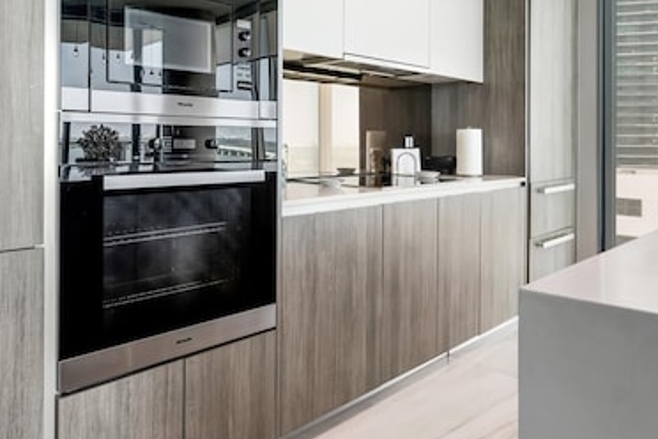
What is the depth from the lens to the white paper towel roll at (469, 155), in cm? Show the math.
Edges: (469, 127), (469, 176)
True span across the view ≈ 29.4 cm
Apparent span = 176 − 127 = 49 px
Focal length ≈ 540 px
Depth = focal length × true span / apparent span = 540 × 29.4 / 49 = 324.0 cm
